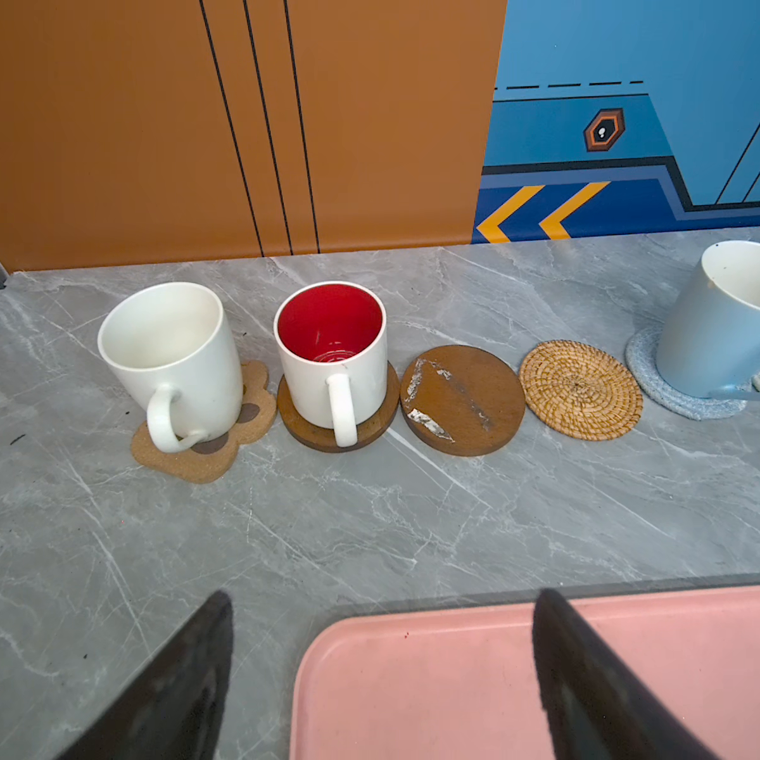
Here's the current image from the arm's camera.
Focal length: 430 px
**Question:** Would you say the brown disc seen at 311,430 is left or right of the gripper?
**Answer:** left

**Question:** Question for the scene: gripper goes 10cm ahead in its facing direction — is the brown disc seen at 311,430 still beyond it?
**Answer:** Yep.

**Question:** Along the approach vector, what's the offset from the TCP to the tan paw coaster seen at 213,461, in centimeters?
**Answer:** 21.8

**Question:** teleop check: sideways distance from claw to the tan paw coaster seen at 213,461, in centimeters? Use signs: + is right.
**Answer:** -13.4

